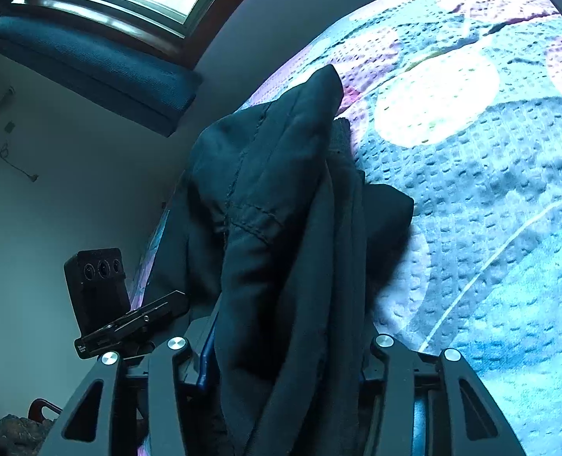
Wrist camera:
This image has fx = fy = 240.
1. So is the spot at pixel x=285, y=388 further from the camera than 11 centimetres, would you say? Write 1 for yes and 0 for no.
0
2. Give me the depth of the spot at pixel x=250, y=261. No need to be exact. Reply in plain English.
From where the picture was taken, the spot at pixel x=250, y=261 is about 8 centimetres away.
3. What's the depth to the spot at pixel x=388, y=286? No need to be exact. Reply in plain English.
Judging by eye, the spot at pixel x=388, y=286 is 10 centimetres from the camera.
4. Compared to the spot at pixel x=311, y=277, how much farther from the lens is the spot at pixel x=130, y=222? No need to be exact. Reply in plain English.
Relative to the camera, the spot at pixel x=130, y=222 is deeper than the spot at pixel x=311, y=277 by 106 centimetres.
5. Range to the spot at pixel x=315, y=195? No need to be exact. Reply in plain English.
The distance from the camera to the spot at pixel x=315, y=195 is 9 centimetres.
